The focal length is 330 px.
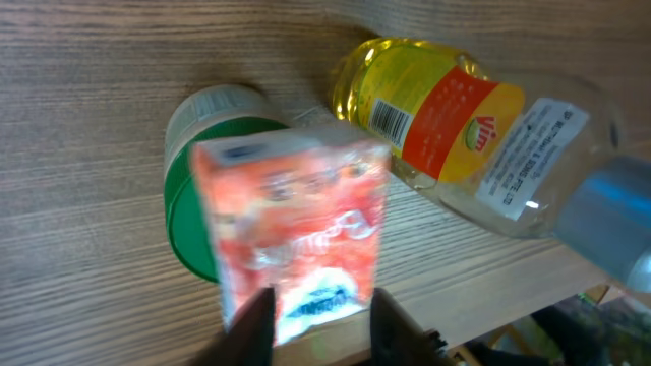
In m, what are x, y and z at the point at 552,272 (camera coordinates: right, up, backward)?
(0.324, -0.127, -0.458)

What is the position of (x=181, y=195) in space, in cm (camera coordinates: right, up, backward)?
(-4.9, -0.5, -11.4)

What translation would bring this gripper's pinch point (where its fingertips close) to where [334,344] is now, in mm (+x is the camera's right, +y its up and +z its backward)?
(12, -131, -241)

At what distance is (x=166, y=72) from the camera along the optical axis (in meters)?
0.162

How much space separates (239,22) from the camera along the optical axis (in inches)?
6.46

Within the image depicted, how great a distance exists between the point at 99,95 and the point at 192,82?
0.043 m

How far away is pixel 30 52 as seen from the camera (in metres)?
0.139

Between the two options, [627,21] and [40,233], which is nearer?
[40,233]

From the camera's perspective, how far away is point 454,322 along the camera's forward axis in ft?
1.367

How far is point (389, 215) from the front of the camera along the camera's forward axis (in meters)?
0.273

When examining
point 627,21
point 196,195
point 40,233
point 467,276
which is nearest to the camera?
point 196,195

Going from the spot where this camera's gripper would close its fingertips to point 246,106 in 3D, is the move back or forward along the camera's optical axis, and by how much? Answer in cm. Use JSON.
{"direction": "forward", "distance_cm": 4.5}

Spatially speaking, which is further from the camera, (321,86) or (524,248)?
(524,248)

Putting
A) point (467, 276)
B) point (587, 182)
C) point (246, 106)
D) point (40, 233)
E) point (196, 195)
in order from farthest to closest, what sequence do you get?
point (467, 276)
point (40, 233)
point (246, 106)
point (196, 195)
point (587, 182)

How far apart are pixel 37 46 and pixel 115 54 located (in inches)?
1.12

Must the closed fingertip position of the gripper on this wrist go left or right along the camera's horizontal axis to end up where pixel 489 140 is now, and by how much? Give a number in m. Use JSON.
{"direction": "right", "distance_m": 0.056}

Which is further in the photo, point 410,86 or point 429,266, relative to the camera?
point 429,266

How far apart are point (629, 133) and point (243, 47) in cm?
41.1

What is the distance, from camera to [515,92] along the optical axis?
111 millimetres

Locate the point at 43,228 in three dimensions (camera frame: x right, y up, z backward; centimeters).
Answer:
(-15.1, -2.5, -17.6)

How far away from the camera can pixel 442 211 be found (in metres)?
0.298

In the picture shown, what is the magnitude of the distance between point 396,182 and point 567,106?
6.49 inches

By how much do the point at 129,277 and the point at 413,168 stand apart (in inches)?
7.45

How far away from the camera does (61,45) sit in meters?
0.142

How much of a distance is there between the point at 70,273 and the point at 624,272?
25.5cm

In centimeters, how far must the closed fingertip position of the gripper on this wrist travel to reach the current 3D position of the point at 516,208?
6.6

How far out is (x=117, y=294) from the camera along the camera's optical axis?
21.3 cm
